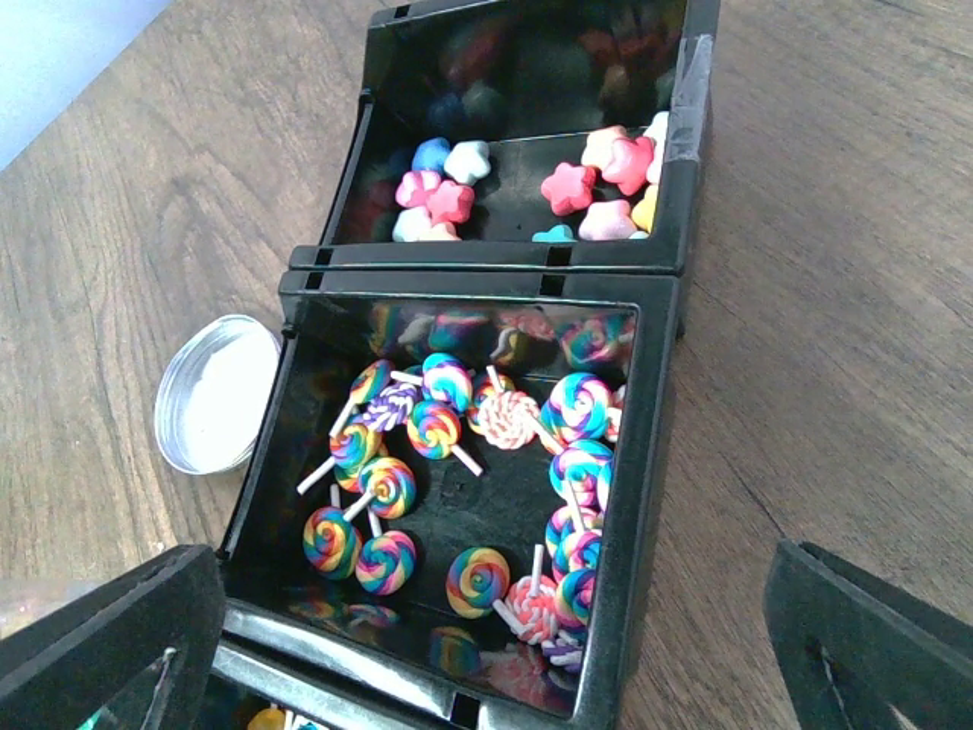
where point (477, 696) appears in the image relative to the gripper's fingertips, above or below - below
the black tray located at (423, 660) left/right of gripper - left
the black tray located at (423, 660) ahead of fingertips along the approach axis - 3.8 cm
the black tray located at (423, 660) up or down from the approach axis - down
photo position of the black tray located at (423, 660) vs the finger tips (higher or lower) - lower
